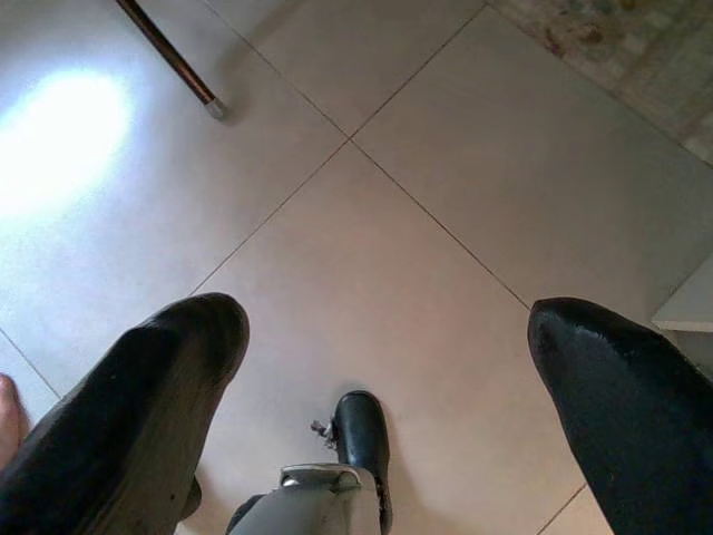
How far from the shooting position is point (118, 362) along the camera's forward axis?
66mm

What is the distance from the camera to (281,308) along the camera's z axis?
2.174 feet

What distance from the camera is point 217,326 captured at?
0.287 feet

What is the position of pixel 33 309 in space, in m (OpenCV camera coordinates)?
(-0.494, 0.071, 0.688)

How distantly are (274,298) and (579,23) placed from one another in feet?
2.046

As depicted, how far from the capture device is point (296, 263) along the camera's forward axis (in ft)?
2.198

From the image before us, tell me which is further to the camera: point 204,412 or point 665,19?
point 665,19

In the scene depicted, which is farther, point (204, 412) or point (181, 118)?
point (181, 118)

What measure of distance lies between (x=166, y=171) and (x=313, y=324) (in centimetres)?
33.2

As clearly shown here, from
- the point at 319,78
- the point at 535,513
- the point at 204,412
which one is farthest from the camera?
the point at 319,78

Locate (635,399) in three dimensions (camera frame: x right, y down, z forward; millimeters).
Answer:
(41, 20, 66)

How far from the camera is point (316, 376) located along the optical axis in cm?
64.8

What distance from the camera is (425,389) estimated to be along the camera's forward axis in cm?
64.3

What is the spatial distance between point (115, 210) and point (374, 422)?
50.7 cm

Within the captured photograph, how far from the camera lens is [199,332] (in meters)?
0.079

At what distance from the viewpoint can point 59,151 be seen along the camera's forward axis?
714 mm

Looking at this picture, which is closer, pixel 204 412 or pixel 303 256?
pixel 204 412

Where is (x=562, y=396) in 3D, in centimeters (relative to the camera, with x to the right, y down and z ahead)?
(4.0, 2.6, 8.7)

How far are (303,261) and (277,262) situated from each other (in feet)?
0.126

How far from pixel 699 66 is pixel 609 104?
0.137m

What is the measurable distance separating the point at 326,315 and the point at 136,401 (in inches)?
23.63

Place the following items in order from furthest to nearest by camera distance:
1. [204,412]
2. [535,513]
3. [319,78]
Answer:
[319,78] → [535,513] → [204,412]

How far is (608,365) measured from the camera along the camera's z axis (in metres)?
0.072
